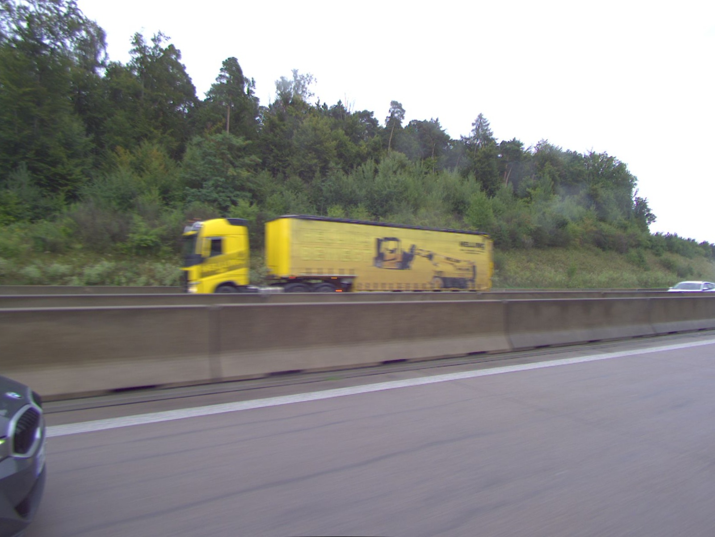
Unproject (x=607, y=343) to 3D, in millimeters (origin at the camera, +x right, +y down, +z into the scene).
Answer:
(5669, 1625, 10199)

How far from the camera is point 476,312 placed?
8.86 meters

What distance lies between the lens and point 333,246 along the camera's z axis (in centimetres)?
2026

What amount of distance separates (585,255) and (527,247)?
13881mm

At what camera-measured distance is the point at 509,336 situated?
9.29m

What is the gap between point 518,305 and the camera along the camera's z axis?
31.7 feet

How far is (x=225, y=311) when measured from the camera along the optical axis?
20.0 ft

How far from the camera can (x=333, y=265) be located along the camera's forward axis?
2017 centimetres

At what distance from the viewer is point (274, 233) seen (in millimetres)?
18832

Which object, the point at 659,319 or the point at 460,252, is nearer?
the point at 659,319

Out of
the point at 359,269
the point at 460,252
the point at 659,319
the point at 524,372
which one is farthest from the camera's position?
the point at 460,252

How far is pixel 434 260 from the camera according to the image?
77.9 ft

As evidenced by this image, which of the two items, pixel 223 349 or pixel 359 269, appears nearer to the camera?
pixel 223 349

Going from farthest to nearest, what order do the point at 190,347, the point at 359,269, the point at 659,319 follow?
the point at 359,269 > the point at 659,319 > the point at 190,347

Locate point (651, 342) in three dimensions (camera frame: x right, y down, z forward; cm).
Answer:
(678, 163, 1040)

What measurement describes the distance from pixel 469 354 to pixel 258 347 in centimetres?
404

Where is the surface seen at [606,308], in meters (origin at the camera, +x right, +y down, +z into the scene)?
(6.42, 0.98, 11.60)

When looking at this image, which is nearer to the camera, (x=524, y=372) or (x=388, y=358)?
(x=524, y=372)

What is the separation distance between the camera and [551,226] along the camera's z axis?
60.1m

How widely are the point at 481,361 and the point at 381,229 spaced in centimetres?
1440

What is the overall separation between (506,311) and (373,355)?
356cm

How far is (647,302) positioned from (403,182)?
4878 centimetres

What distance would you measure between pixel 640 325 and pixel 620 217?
79.1 meters
